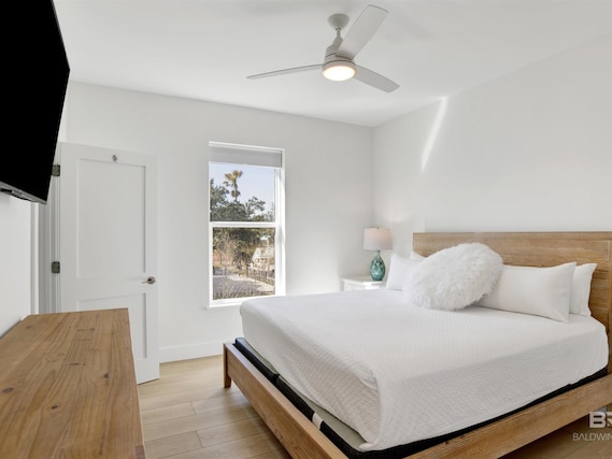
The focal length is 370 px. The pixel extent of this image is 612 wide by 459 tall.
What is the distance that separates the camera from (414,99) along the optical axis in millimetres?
3689

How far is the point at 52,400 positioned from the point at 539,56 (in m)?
3.43

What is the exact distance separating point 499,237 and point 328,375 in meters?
2.09

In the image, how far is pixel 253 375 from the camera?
2.33 metres

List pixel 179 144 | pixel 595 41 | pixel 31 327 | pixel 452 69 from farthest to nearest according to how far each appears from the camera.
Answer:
pixel 179 144 → pixel 452 69 → pixel 595 41 → pixel 31 327

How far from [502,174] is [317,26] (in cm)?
194

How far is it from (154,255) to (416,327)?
7.54 ft

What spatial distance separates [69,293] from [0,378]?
2.14 metres

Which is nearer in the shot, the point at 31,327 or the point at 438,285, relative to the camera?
the point at 31,327

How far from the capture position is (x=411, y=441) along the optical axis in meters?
1.47

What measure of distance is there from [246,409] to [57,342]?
1.62 metres

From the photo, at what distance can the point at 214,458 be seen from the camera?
205cm

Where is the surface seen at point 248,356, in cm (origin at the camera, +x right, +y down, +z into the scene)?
(-39, 88, 262)

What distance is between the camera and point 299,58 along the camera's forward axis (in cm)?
282

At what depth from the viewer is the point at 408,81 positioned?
127 inches

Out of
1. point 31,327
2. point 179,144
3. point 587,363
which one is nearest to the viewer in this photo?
point 31,327

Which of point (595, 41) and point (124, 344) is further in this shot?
point (595, 41)

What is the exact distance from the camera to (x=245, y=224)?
4065mm

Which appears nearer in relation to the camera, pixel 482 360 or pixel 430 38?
pixel 482 360

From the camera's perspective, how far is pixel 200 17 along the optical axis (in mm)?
2300

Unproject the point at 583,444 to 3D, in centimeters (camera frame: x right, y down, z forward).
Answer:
(160, 124, 210)

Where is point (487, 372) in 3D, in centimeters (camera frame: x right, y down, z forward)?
(82, 65, 167)

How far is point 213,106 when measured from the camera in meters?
3.84
